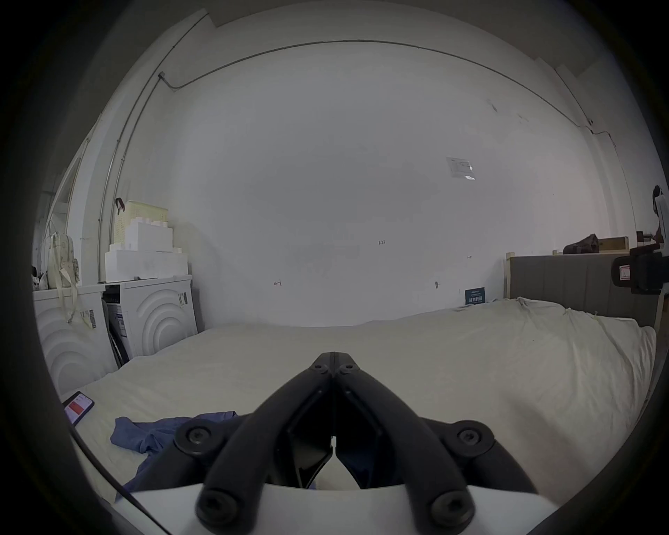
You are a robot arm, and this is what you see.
the spot at (287, 131) vs the spot at (478, 337) farther: spot at (287, 131)
the spot at (317, 98) camera distance (centimetres): 112.7
the spot at (211, 259) depth (from camera) (centimetres): 119.4
